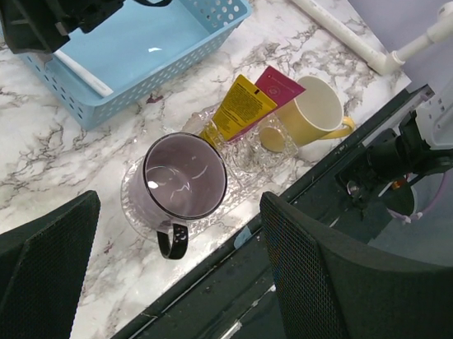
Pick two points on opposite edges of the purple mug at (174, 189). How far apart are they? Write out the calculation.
True size ≈ 10.8 cm
Edge pixels: (149, 226), (208, 143)
Size in the image = √((208 − 149)² + (226 − 143)²) = 102 px
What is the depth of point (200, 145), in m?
0.341
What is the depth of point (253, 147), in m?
0.473
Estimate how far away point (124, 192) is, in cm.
38.0
